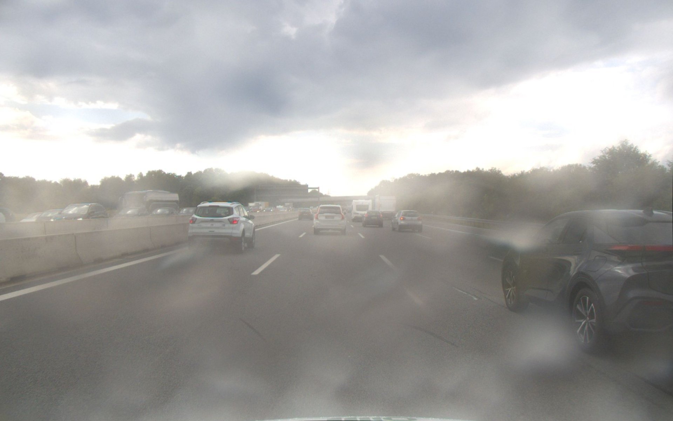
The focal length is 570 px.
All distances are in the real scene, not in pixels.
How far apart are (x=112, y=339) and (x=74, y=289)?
4872 millimetres

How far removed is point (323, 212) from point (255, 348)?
1025 inches

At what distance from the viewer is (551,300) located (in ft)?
24.0

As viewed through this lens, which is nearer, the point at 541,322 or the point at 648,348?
the point at 648,348

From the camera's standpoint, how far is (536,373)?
5.38 meters

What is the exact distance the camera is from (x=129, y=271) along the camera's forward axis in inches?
534

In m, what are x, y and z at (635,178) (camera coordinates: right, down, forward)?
(27.06, -2.48, 52.13)

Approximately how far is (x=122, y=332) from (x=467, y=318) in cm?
460

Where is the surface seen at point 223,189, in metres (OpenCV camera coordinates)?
(-3.60, -0.51, 17.12)

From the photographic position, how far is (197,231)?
17.0 m

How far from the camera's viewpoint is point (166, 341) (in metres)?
6.57

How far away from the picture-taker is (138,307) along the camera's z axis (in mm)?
8827

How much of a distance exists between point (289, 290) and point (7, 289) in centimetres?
503

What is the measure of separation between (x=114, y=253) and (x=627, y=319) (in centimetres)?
1495

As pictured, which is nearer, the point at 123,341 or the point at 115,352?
the point at 115,352

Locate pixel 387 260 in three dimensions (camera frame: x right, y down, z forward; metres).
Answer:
(1.40, 1.55, 17.37)

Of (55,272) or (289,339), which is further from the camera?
(55,272)

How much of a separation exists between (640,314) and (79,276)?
444 inches

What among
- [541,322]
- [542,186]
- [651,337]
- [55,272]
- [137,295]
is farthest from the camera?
[542,186]

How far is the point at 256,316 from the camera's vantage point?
26.8 ft

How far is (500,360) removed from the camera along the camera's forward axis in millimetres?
5880

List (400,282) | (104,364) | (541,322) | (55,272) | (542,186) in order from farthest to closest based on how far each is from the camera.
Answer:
(542,186), (55,272), (400,282), (541,322), (104,364)

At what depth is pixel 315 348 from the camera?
6254mm
